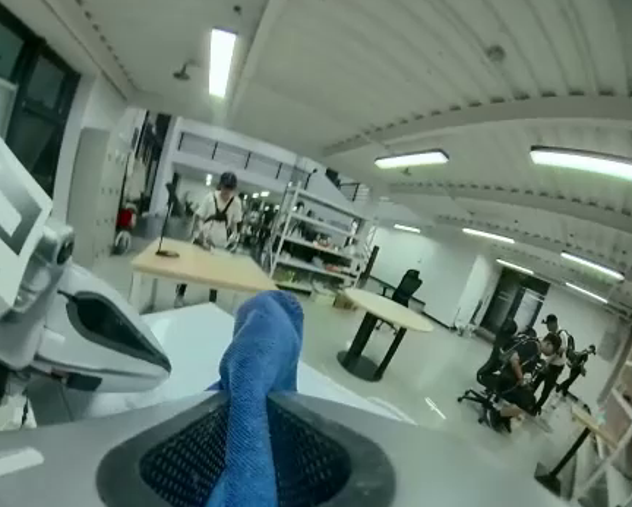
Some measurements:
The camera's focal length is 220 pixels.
Query: Tell which is farther away: the point at (252, 129) or the point at (366, 321).
Result: The point at (252, 129)
Query: What depth would a depth sensor at the camera report for the point at (439, 175)? No need to be exact.
Result: 3.7 m
Query: Farther one, the point at (429, 156) or the point at (286, 213)?
Result: The point at (286, 213)
Query: the point at (353, 106) further from lens than the point at (357, 151)
Result: No
Query: Please give distance of the point at (252, 129) from the point at (286, 213). No need to be exact.
Result: 1.7 m
Query: Using depth, how far is the point at (357, 151) from the point at (366, 321)? No need to be exact.
Result: 2.8 m
